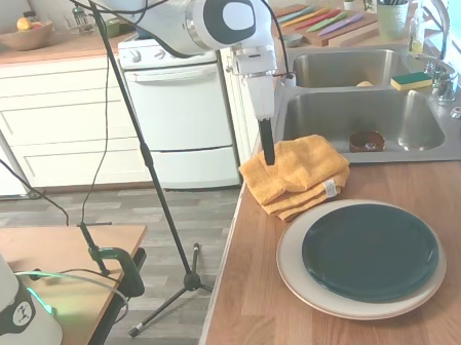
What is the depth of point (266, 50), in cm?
73.9
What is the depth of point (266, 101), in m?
0.701
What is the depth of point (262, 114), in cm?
70.6
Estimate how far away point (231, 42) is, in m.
0.676
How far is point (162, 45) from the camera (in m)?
0.739
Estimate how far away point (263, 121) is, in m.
0.744
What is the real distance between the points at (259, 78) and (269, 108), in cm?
5.5
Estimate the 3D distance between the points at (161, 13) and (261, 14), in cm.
17.7
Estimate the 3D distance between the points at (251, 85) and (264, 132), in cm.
10.0
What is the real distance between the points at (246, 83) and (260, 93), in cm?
3.0
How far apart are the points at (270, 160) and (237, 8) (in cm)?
28.4
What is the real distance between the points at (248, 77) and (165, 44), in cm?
17.1
